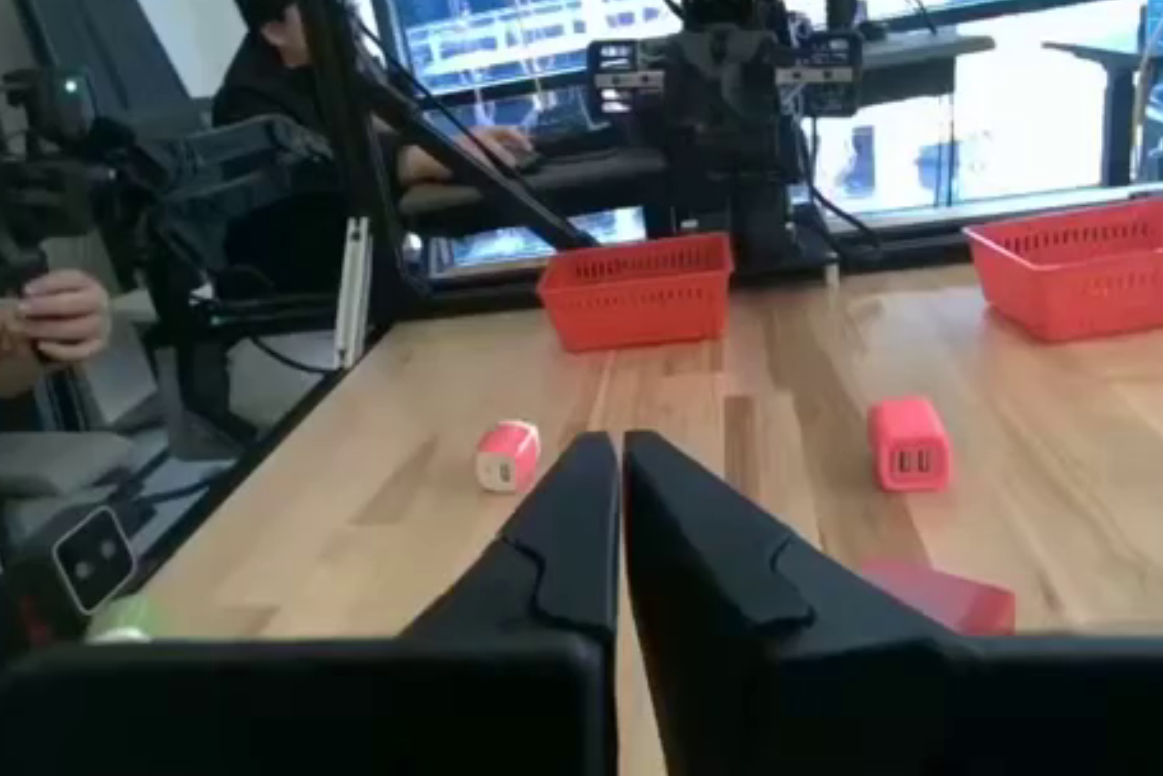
From the image, the width of the red charger at x=906, y=430 is estimated at 36 millimetres.
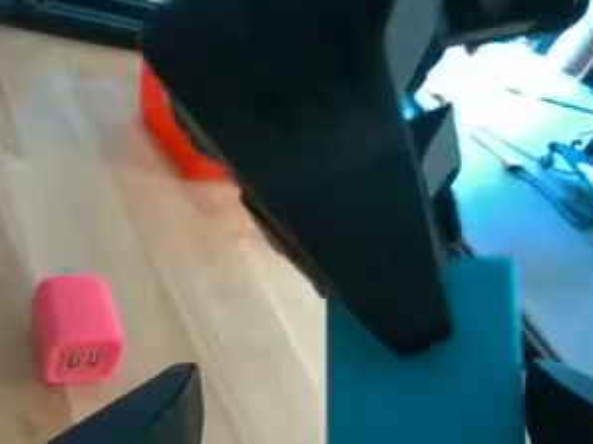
From the image, the width of the pink charger block at x=78, y=333 is estimated at 41 millimetres.
